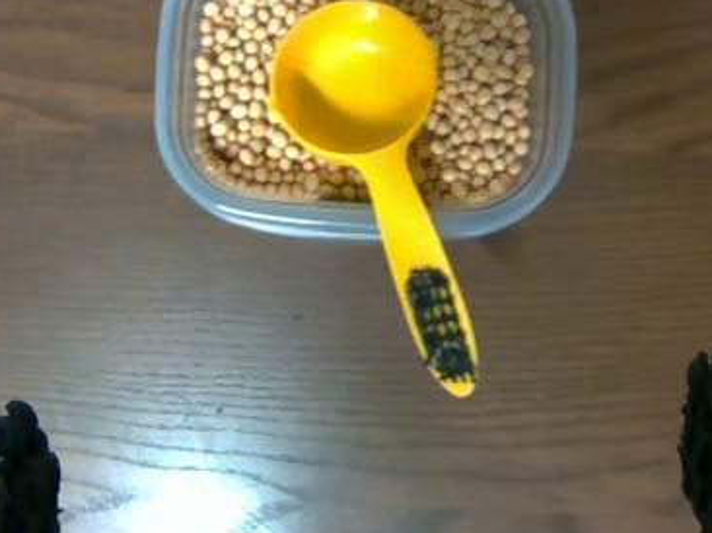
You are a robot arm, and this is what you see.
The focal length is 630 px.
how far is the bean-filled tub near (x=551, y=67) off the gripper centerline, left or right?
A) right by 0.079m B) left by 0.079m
A) right by 0.079m
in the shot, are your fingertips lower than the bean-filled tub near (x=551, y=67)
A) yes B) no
A) yes
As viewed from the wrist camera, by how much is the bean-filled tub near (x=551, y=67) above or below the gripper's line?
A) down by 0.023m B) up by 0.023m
B) up by 0.023m
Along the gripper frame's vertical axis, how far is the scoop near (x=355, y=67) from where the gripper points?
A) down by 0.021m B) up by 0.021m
B) up by 0.021m
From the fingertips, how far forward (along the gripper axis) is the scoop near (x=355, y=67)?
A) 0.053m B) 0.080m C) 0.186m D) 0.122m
C) 0.186m
